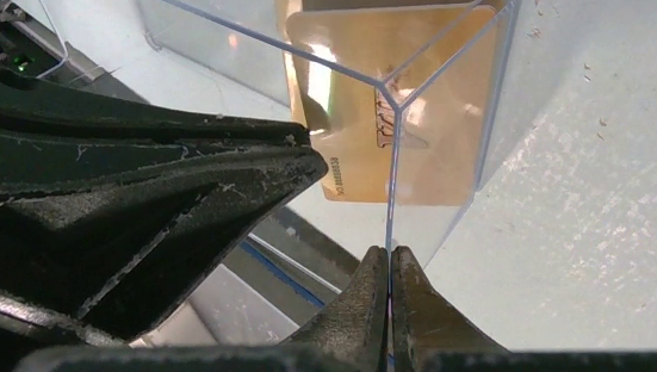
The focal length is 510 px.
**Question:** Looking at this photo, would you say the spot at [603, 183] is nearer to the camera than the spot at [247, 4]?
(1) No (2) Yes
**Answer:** (2) Yes

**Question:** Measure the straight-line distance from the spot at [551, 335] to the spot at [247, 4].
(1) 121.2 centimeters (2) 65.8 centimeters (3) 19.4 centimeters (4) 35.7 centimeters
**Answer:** (3) 19.4 centimeters

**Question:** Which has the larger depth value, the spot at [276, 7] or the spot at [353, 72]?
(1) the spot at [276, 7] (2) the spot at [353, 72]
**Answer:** (1) the spot at [276, 7]

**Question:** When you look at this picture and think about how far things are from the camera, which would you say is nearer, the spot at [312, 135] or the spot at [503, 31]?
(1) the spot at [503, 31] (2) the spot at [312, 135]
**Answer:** (1) the spot at [503, 31]

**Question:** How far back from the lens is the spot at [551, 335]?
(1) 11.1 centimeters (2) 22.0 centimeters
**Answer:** (2) 22.0 centimeters

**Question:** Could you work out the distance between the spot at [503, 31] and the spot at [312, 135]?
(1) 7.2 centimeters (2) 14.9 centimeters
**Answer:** (1) 7.2 centimeters

